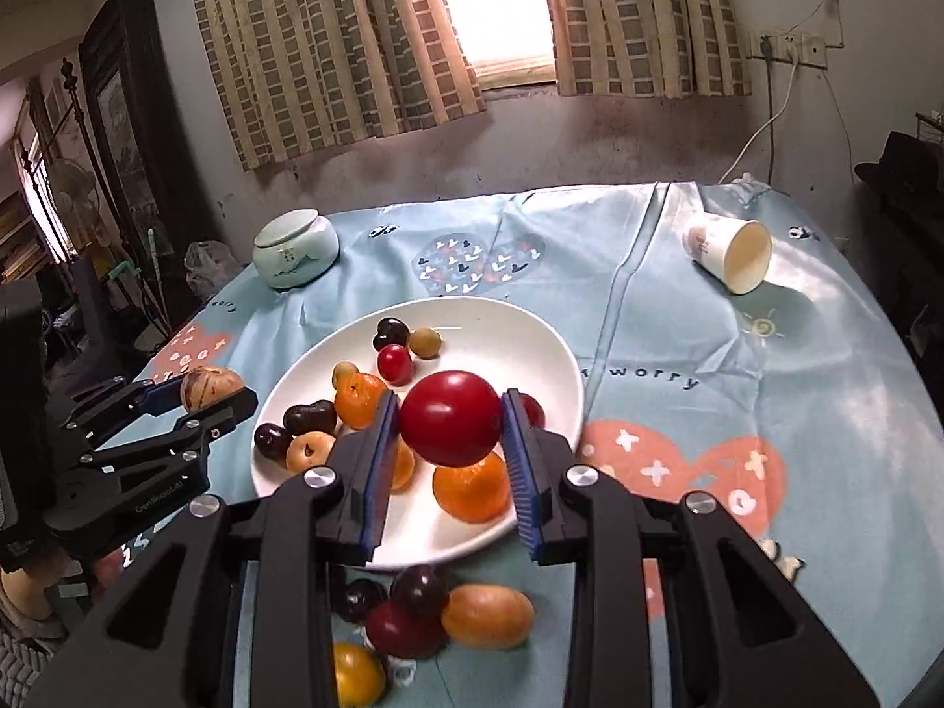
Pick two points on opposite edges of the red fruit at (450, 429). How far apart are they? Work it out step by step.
True size ~ 2.9 cm
Opposite edges: (450, 370), (450, 466)
Size in the image = 466 - 370 = 96 px
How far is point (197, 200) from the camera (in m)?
1.41
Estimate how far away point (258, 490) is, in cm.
23.1
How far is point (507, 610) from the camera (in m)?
0.14
